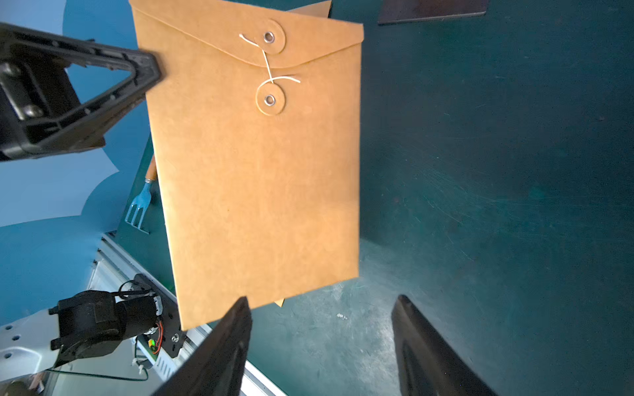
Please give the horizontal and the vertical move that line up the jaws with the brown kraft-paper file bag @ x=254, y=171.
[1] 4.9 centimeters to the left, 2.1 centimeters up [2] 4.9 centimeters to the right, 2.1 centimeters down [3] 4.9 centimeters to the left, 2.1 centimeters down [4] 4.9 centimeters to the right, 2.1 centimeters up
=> [1] 4.9 centimeters to the left, 2.1 centimeters up
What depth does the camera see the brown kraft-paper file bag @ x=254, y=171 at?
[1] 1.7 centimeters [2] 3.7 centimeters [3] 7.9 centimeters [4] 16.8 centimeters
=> [4] 16.8 centimeters
